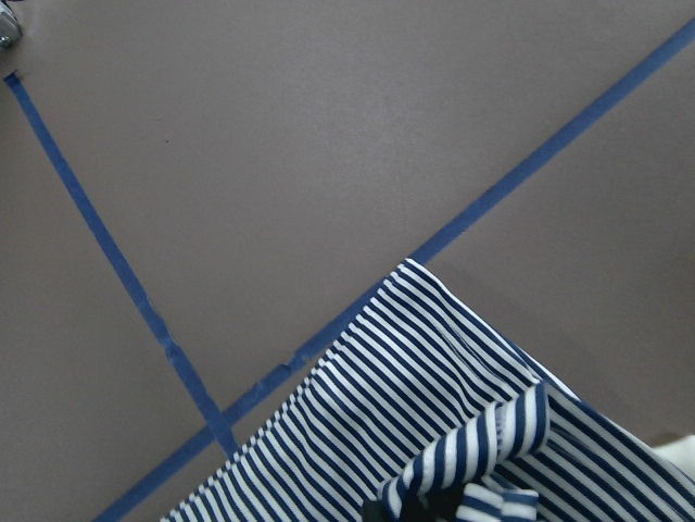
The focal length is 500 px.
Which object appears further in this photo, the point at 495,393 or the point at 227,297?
the point at 227,297

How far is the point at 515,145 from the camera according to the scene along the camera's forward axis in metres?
0.297

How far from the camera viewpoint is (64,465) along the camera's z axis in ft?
0.970

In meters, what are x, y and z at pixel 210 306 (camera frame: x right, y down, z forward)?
(-0.085, 0.029, 0.309)

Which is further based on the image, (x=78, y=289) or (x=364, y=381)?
(x=78, y=289)

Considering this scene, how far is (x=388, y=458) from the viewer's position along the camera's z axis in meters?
0.252

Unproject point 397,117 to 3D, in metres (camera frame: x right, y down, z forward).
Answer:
(0.031, -0.090, 0.321)

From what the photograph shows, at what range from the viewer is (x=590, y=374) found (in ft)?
0.816

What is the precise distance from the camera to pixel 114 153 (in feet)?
1.201

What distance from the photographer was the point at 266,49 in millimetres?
365

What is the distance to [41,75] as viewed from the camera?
1.347 feet

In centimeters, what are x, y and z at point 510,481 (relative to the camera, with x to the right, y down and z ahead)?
(7.5, 10.3, 23.3)

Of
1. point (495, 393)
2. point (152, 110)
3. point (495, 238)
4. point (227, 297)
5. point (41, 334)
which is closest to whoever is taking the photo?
point (495, 393)

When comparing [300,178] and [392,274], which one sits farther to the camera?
[300,178]

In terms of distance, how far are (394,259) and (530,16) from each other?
0.183 metres

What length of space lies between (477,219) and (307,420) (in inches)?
5.73

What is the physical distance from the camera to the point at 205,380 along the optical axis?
293mm

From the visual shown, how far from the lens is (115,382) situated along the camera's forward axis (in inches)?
12.04

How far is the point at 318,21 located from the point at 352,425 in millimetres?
279

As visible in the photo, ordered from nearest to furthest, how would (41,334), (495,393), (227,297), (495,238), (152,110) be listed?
(495,393) → (495,238) → (227,297) → (41,334) → (152,110)

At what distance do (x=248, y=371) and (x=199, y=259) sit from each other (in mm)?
81

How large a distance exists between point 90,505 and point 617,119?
0.372 m

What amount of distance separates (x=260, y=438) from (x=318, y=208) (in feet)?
0.454
